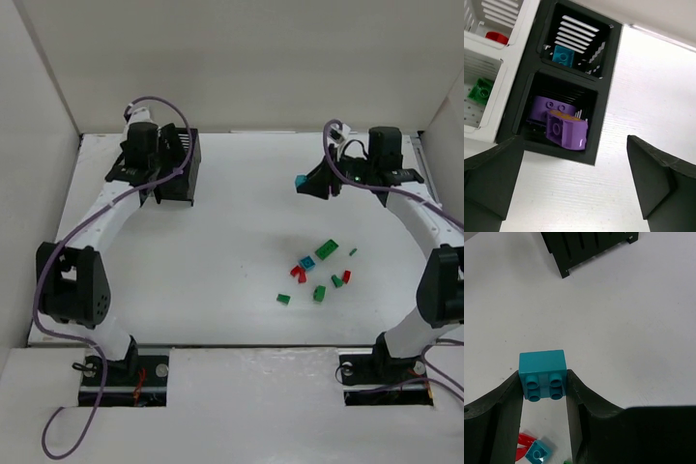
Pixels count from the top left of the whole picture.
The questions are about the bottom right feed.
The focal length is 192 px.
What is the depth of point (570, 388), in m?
0.11
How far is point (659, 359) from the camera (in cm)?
32.2
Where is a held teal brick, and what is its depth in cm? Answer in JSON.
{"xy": [542, 364], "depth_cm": 13.0}
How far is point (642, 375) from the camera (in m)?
0.32
